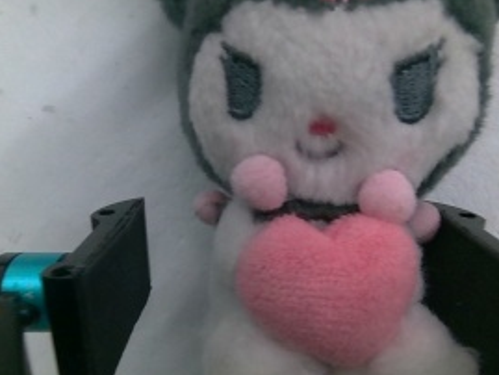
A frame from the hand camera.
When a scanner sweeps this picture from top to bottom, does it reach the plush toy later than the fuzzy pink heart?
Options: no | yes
no

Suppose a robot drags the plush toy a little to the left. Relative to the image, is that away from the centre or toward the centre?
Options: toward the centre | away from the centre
toward the centre

